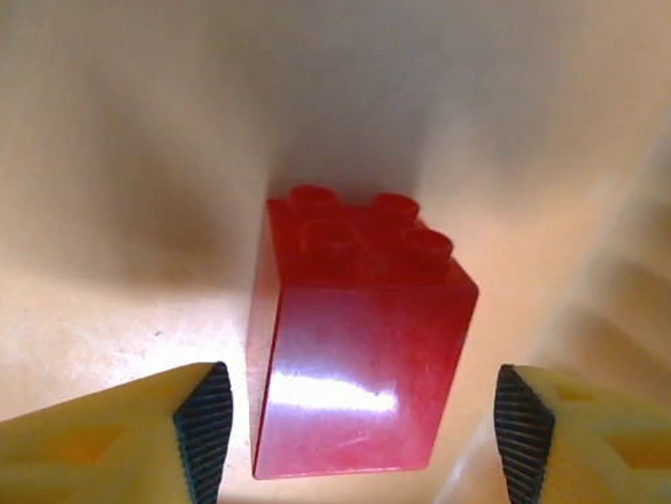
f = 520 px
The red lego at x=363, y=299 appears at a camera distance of 77mm.
